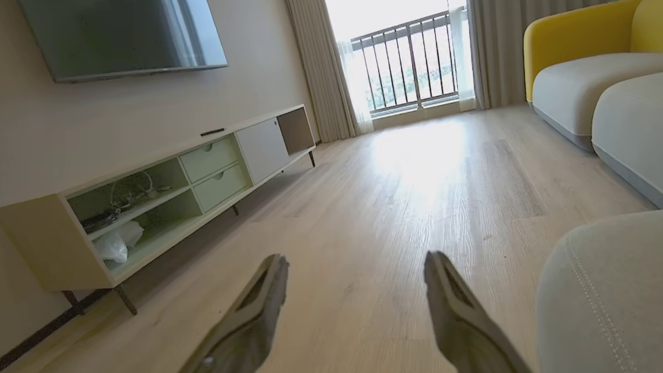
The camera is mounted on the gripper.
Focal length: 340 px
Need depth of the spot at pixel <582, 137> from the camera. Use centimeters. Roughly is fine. It's about 143 cm away.
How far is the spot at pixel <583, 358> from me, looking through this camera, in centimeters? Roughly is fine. Depth: 31 cm.
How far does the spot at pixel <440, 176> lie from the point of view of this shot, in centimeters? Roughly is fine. Approximately 174 cm.
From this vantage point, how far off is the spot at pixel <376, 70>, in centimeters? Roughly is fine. It's roughly 348 cm from the lens.
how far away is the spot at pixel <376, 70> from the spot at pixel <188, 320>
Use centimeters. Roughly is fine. Best guess: 298 cm.
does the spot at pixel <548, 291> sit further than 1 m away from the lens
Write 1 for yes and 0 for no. 0
